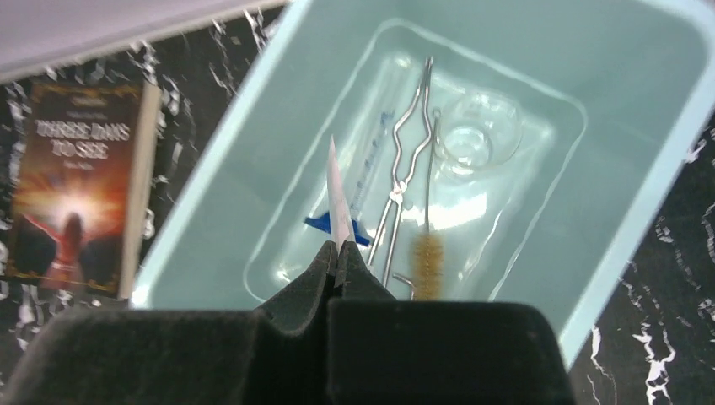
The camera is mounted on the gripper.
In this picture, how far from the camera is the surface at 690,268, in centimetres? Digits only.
29.5
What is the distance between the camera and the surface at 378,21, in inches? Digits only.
11.5
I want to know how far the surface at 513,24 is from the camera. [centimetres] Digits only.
24.3
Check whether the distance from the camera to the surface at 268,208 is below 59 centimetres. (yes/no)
Yes
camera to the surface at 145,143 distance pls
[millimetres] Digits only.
352
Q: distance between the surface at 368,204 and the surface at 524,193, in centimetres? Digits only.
13.3
